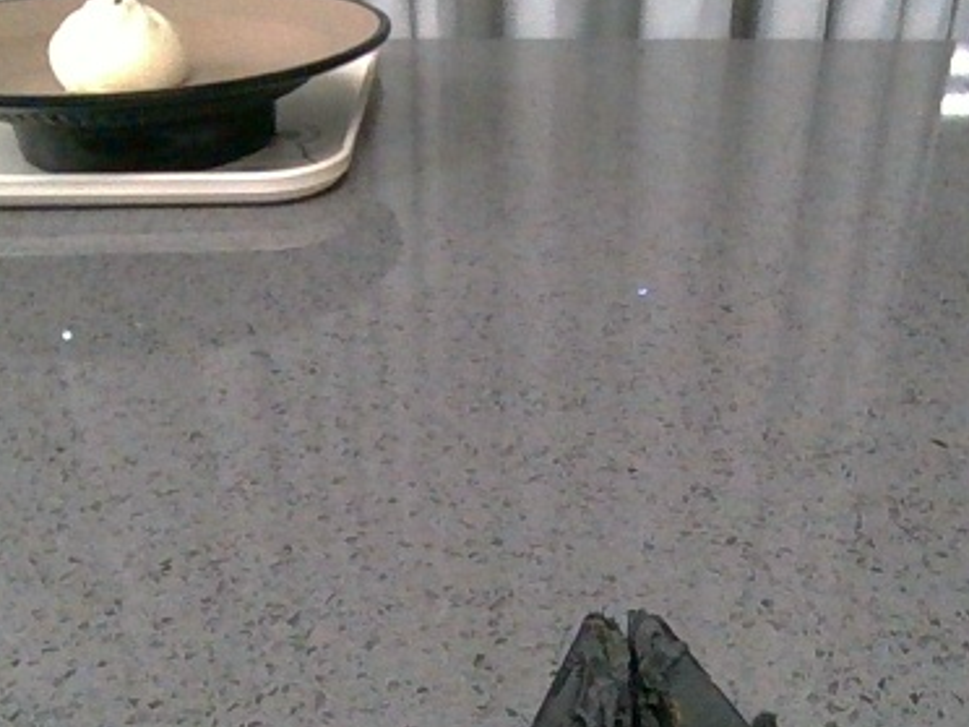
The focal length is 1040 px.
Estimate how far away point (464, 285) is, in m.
0.351
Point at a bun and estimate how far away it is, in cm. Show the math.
Location: (115, 45)
Edge pixels: (47, 47), (177, 38)
Apparent size = √((177 − 47)² + (47 − 38)²) = 130 px
Physical size ≈ 5.5 cm
Depth = focal length × physical size / apparent size = 1040 × 5.5 / 130 = 44.0 cm
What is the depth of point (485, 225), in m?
0.398
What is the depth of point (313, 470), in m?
0.256
